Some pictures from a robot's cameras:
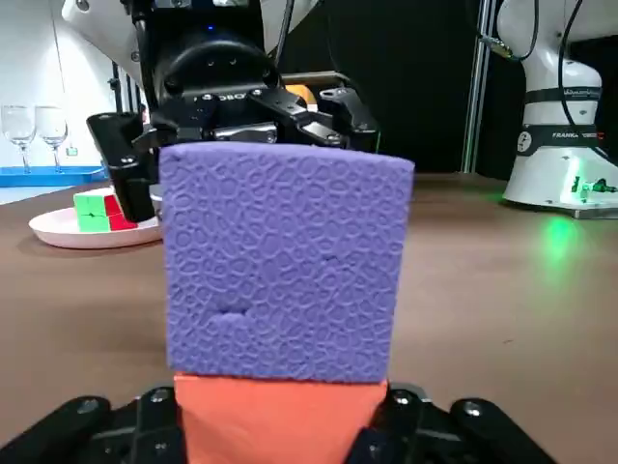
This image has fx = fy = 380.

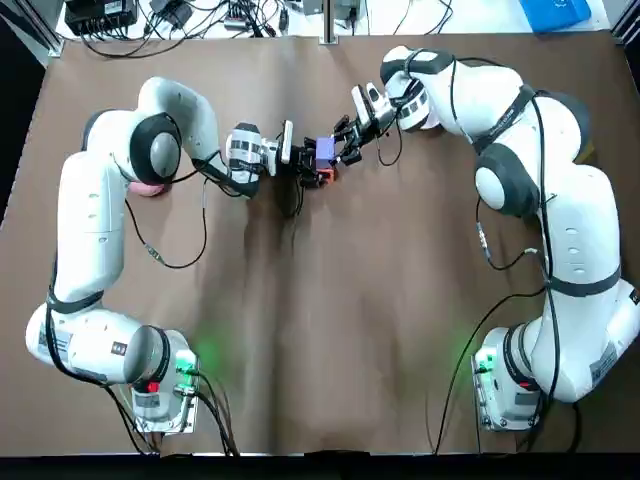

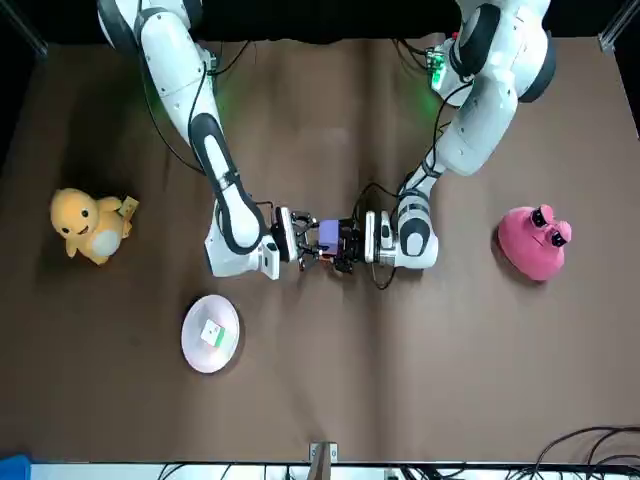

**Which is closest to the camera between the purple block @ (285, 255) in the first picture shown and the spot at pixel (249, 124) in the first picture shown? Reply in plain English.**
I'd say the purple block @ (285, 255) in the first picture shown.

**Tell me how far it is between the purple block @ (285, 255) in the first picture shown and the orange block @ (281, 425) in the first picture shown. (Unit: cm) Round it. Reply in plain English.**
It comes to 5 centimetres.

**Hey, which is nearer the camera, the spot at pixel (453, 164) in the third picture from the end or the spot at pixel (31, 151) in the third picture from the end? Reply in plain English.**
The spot at pixel (31, 151) in the third picture from the end sits closer.

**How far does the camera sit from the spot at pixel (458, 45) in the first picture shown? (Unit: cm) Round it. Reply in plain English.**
About 124 centimetres.

